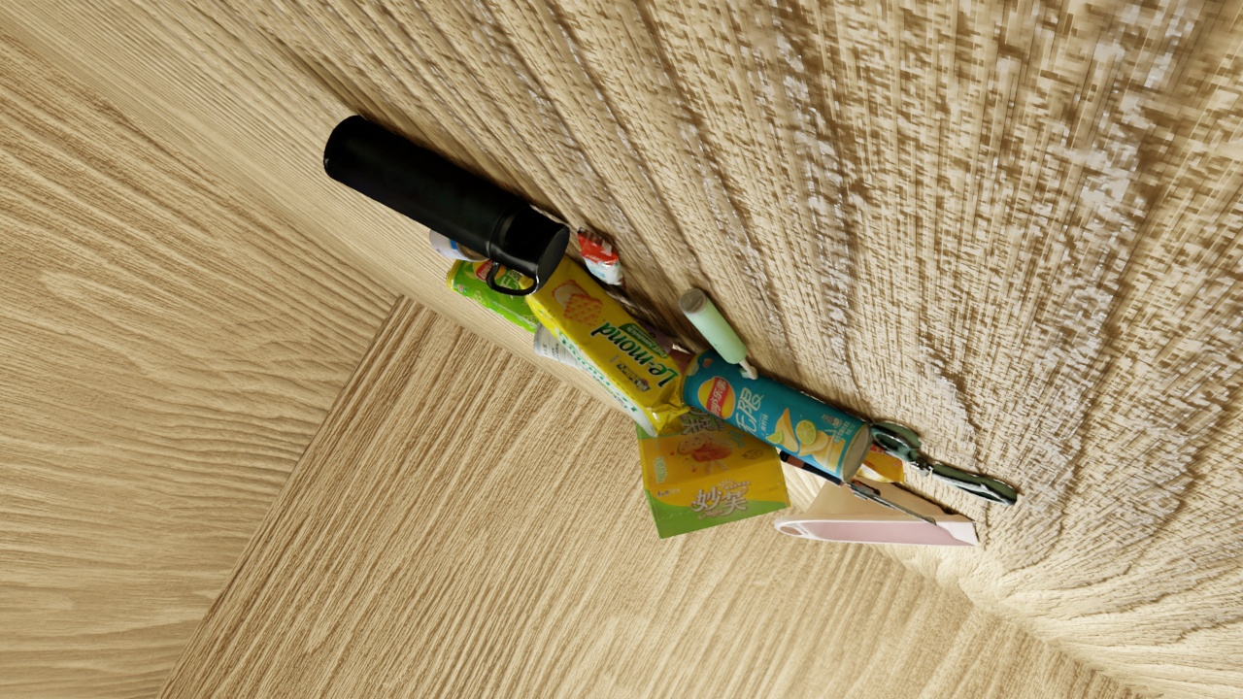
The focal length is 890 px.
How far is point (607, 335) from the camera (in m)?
0.98
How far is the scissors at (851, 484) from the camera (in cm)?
100.7
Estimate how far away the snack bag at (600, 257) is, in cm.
83.4
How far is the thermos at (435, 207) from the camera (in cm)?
85.5
